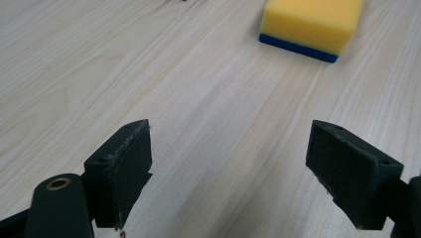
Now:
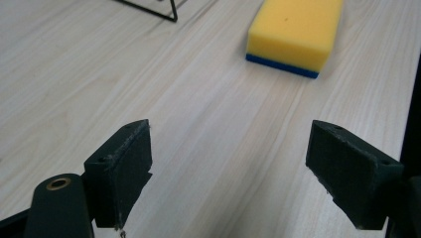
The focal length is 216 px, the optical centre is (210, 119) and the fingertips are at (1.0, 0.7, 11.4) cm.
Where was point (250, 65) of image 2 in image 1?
[263, 47]
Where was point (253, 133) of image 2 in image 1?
[265, 117]
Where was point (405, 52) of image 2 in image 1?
out of view
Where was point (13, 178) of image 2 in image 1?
[7, 153]
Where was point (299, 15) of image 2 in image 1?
out of view
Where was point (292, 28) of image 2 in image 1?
[313, 4]
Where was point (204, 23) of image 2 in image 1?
[215, 1]
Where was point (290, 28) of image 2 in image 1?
[310, 4]
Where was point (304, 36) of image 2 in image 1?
[325, 14]
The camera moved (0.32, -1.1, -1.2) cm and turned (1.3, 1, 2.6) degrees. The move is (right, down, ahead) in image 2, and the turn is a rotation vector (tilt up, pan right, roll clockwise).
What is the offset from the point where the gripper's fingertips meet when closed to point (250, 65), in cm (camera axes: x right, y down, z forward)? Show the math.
Same point in image 1: (263, 47)
Lens distortion: small
Without the rotation = (263, 47) rotated by (-1.3, -1, -2.6) degrees = (255, 50)
Parallax in y = 50 - 65 = -15 px
Pixels from centre = 50 - 119 = -69 px
Depth = (focal length × move down - pixels from centre × move ahead) / parallax = (216 × (-1.1) - (-69) × (-1.2)) / (-15) = (-237.6 - 82.8) / (-15) = -320.4 / (-15) = 21.4 cm
Right of the camera = (x - centre x) × depth / focal length = (250 - 210) × 21.4 / 216 = 4.0 cm
Down from the camera = (y - centre y) × depth / focal length = (65 - 119) × 21.4 / 216 = -5.3 cm
Offset = (right, down, depth) - fingertips = (4.0, -5.3, 21.4) - (1.0, 0.7, 11.4) = (3.0, -6.0, 10.0) cm
Is that point where the fingertips would close? no
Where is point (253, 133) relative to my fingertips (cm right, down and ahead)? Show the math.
Same point in image 1: (265, 117)
Lens distortion: small
Without the rotation = (265, 117) rotated by (-1.3, -1, -2.6) degrees = (261, 120)
Parallax in y = 120 - 133 = -13 px
Pixels from centre = 120 - 119 = 1 px
Depth = (focal length × move down - pixels from centre × move ahead) / parallax = (216 × (-1.1) - 1 × (-1.2)) / (-13) = (-237.6 - (-1.2)) / (-13) = -236.4 / (-13) = 18.2 cm
Right of the camera = (x - centre x) × depth / focal length = (253 - 210) × 18.2 / 216 = 3.6 cm
Down from the camera = (y - centre y) × depth / focal length = (133 - 119) × 18.2 / 216 = 1.2 cm
Offset = (right, down, depth) - fingertips = (3.6, 1.2, 18.2) - (1.0, 0.7, 11.4) = (2.6, 0.5, 6.8) cm
Is that point where the fingertips would close? no
